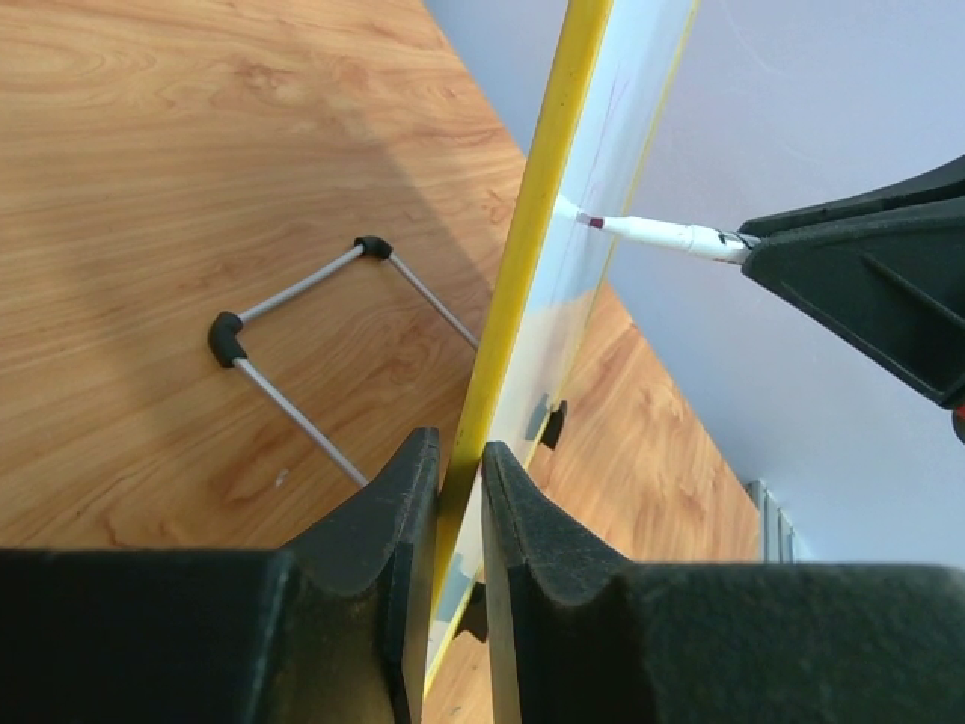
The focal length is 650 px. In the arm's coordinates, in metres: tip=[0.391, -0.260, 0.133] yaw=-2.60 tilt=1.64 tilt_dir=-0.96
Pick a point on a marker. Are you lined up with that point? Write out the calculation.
Marker: pixel (715, 245)
Where the gripper would land, going straight down: (459, 449)
Gap right in the image ≈ 0.056 m
Gap up in the image ≈ 0.083 m
Image right, in the arm's axes = (cos(yaw), sin(yaw)) = (cos(-2.60), sin(-2.60)) = (-0.857, -0.516)
Image up, in the arm's axes = (-sin(yaw), cos(yaw)) = (0.516, -0.857)
Move = gap right * image right + gap up * image up = 0.056 * (-0.857, -0.516) + 0.083 * (0.516, -0.857) = (-0.005, -0.100) m
Target = tip + move = (0.391, -0.260) + (-0.005, -0.100) = (0.386, -0.360) m
Distance to move = sqrt((-0.005)^2 + (-0.100)^2) = 0.100 m
Lined up (within 0.02 m)? 0.100 >= 0.02, so no
